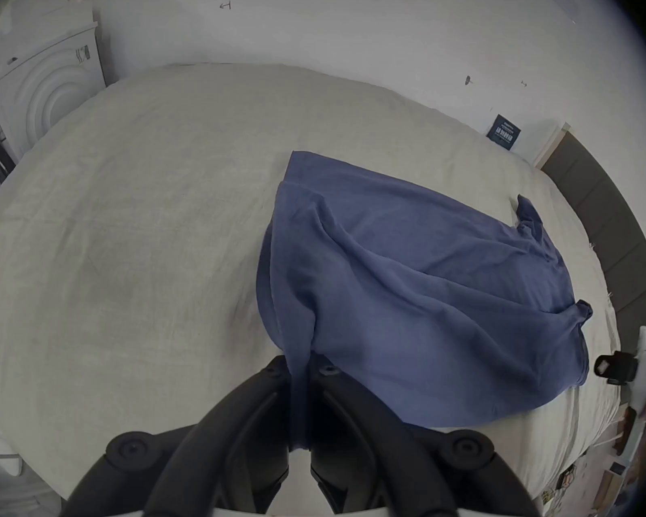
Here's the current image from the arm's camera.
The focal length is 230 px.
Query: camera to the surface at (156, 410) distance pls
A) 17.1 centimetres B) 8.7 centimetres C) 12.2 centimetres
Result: C
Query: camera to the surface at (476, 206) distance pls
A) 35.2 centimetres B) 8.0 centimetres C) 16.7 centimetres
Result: A
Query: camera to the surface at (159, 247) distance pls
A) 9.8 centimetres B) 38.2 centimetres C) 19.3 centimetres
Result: C
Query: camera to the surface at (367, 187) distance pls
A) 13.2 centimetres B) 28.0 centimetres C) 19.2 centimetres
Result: B
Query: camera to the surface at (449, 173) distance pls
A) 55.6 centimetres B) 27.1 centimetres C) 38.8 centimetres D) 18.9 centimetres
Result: C
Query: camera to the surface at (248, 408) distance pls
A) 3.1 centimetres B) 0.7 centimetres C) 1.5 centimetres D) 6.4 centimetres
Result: D
